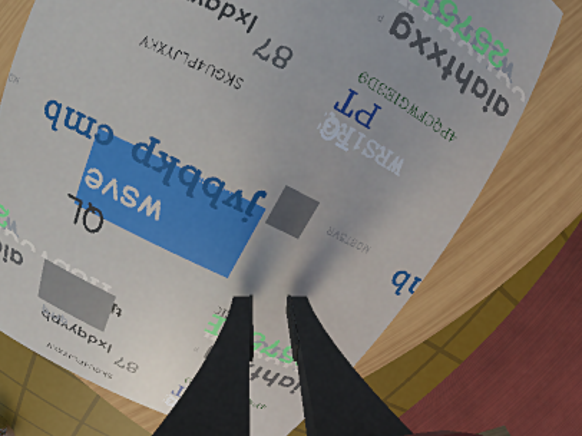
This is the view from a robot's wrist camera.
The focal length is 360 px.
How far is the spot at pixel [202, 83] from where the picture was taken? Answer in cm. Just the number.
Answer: 12.3
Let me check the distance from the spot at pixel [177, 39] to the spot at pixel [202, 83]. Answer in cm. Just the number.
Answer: 2.0
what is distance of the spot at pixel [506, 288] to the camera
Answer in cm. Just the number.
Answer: 17.0
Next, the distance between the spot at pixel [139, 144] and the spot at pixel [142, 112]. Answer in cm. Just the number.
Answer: 1.3
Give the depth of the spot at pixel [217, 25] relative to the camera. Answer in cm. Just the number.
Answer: 11.5
